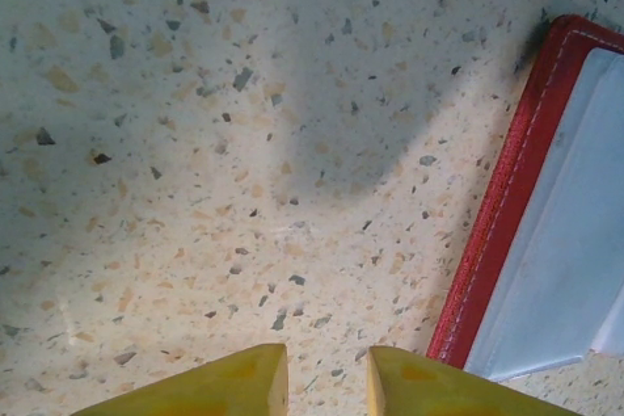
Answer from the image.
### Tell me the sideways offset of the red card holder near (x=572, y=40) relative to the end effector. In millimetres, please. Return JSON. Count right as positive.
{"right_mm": 52}

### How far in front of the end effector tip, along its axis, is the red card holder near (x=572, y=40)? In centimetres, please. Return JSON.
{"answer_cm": 4.5}

